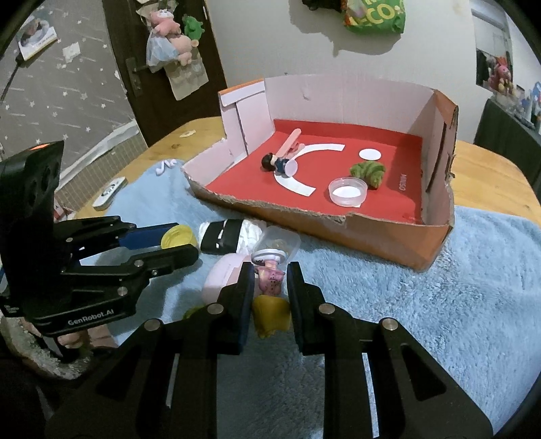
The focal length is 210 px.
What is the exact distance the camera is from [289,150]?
28.7 cm

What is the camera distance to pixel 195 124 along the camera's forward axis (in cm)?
57.9

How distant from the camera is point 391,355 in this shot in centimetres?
4.8

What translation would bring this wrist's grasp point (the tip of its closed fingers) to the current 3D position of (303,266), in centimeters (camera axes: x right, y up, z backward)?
(2.6, -0.5, -3.6)

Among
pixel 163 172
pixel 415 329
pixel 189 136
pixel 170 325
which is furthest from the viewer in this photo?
pixel 189 136

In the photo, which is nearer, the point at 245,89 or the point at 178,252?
the point at 178,252

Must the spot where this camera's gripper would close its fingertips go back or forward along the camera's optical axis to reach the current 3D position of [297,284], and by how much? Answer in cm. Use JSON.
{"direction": "back", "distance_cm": 3.3}

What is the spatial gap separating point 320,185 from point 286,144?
0.289 ft

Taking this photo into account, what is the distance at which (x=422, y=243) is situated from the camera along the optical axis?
0.368 ft

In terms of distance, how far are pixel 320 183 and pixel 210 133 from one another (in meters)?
0.368

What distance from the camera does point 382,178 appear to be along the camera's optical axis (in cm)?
22.1

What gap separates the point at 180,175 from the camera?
1.106 ft

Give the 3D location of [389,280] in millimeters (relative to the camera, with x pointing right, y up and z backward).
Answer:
(93, -51, -138)

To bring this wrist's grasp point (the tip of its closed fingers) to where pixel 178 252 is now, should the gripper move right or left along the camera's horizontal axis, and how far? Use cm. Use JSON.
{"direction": "left", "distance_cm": 6.9}

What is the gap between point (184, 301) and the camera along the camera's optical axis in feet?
0.543

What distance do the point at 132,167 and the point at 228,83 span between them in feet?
4.332

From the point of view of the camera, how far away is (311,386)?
0.098 metres

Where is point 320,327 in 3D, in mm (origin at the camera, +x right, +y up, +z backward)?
(20, -44, -71)

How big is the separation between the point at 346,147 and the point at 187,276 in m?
0.276

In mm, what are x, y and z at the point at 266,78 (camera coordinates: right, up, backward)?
(-6, 233, -301)

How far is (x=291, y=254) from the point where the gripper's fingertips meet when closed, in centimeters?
4.9

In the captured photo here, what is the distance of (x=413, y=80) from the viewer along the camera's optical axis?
77.0 centimetres

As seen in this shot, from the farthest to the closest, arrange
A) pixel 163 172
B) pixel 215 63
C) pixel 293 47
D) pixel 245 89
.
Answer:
pixel 215 63, pixel 293 47, pixel 163 172, pixel 245 89

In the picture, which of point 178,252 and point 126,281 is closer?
point 126,281

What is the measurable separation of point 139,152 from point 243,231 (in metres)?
1.105

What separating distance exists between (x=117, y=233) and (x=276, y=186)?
180mm

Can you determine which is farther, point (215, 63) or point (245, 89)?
point (215, 63)
